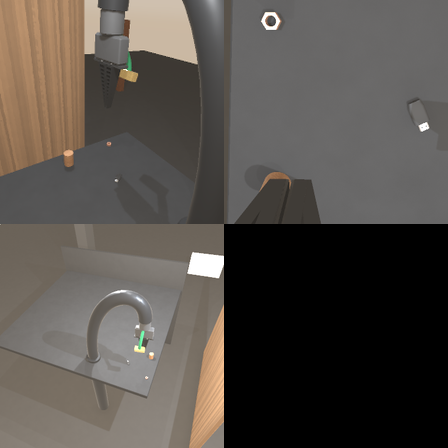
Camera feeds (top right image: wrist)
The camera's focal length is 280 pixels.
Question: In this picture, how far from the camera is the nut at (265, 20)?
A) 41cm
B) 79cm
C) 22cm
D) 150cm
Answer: C

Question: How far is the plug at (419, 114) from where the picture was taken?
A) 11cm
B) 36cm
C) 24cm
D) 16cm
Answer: C

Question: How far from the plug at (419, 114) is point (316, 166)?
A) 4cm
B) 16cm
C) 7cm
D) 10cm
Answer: D

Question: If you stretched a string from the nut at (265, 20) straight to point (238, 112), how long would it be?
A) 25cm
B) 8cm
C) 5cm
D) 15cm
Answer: B

